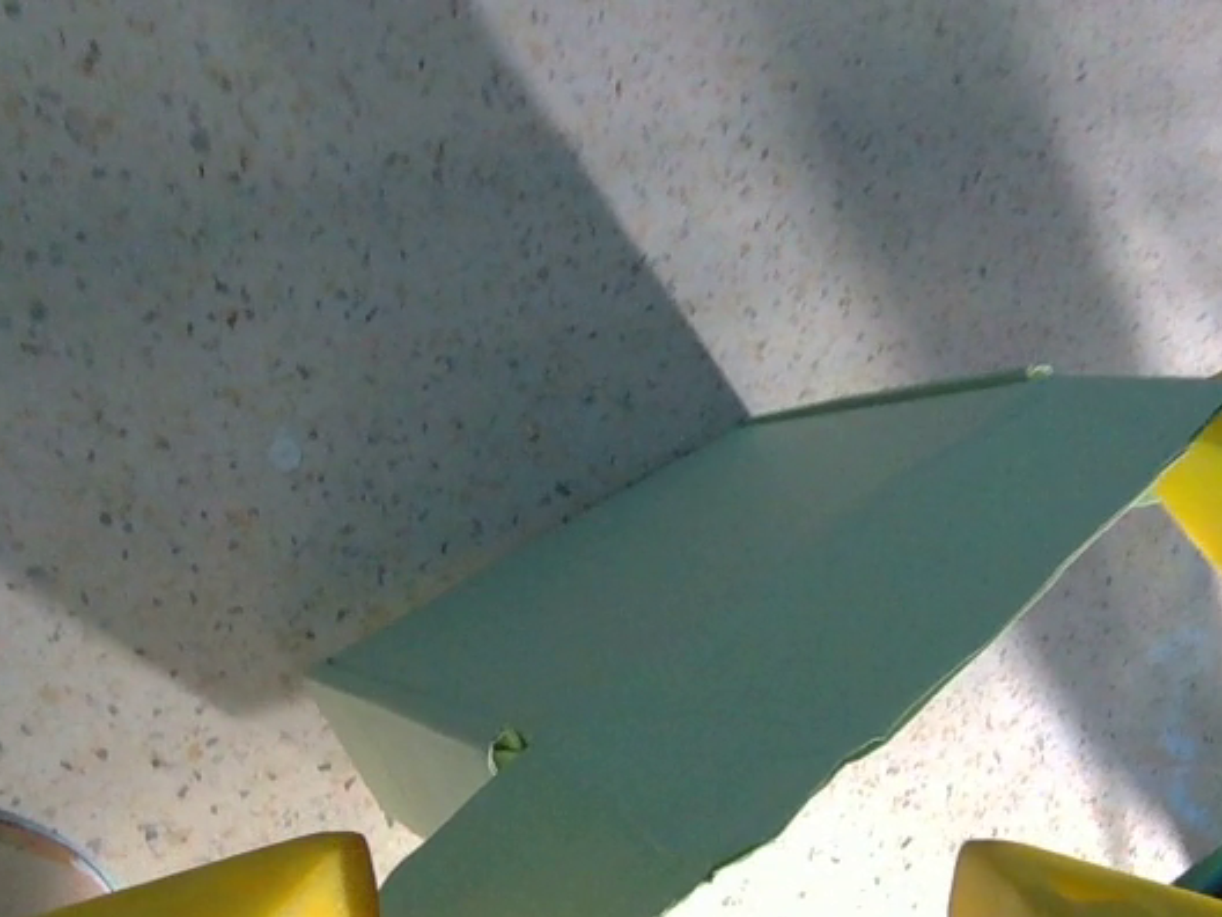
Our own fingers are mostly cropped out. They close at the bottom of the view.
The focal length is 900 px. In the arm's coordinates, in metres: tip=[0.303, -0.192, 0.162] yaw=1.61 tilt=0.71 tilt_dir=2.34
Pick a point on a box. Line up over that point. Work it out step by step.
Box: at (764, 628)
Where the gripper would land: (621, 862)
Gap right in the image ≈ 0.038 m
Gap up in the image ≈ 0.023 m
Image right, in the arm's axes = (cos(yaw), sin(yaw)) = (cos(1.61), sin(1.61)) = (-0.039, 0.999)
Image up, in the arm's axes = (-sin(yaw), cos(yaw)) = (-0.999, -0.039)
Move = gap right * image right + gap up * image up = 0.038 * (-0.039, 0.999) + 0.023 * (-0.999, -0.039) = (-0.024, 0.037) m
Target = tip + move = (0.303, -0.192) + (-0.024, 0.037) = (0.279, -0.155) m
Length of the move = sqrt((-0.024)^2 + 0.037^2) = 0.044 m
Already lined up (within 0.02 m)? 0.044 >= 0.02, so no
